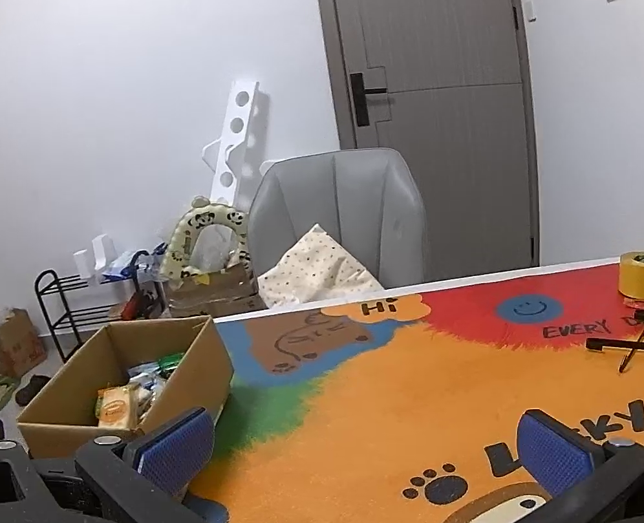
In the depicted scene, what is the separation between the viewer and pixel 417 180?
209.4 centimetres

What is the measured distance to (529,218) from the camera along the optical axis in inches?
83.05

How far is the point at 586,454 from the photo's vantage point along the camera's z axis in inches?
3.51

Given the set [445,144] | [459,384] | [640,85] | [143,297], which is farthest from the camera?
[143,297]

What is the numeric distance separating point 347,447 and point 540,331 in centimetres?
29.6

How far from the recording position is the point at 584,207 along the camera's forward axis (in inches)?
62.67

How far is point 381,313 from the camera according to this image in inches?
27.17

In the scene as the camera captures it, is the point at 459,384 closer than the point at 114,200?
Yes

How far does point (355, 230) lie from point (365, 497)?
0.96m

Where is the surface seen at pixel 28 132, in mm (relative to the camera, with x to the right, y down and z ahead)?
(-1509, -680, 2099)

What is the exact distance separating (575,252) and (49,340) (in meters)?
2.72

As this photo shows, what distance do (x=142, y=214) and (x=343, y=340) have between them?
72.26 inches

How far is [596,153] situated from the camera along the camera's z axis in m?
1.42

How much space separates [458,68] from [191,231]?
1303 mm

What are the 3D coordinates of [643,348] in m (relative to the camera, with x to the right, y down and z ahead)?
(0.371, 0.096, 0.465)

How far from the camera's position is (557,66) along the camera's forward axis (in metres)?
1.58

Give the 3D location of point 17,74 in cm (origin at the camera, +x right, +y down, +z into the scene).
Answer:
(-158.0, -98.7, 200.2)

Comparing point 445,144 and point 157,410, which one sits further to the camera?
point 445,144

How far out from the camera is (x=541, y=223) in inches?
81.22

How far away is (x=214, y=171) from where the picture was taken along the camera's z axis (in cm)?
206.9

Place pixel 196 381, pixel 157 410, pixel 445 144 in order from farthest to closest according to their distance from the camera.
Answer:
pixel 445 144
pixel 196 381
pixel 157 410

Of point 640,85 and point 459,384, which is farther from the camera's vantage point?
point 640,85

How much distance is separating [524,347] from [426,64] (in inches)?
67.07
